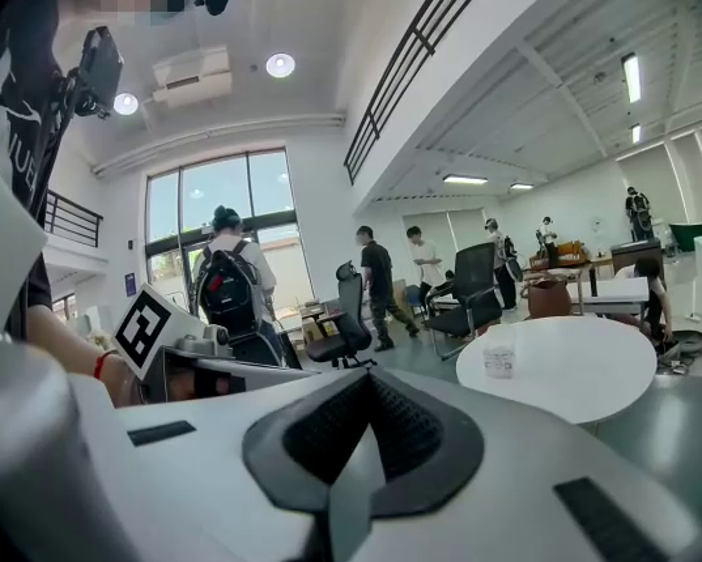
Depth estimate for the spot at pixel <311, 272>, please. Answer in cm. Use a full sentence. -> Relative to the camera, the spot at pixel <311, 272> sits at a depth of 401 centimeters.
How far is the cup at pixel <498, 361> from me, looking through this camera, in cm? Use a full sentence. -> The cup at pixel <498, 361> sits 34 centimeters from the camera.
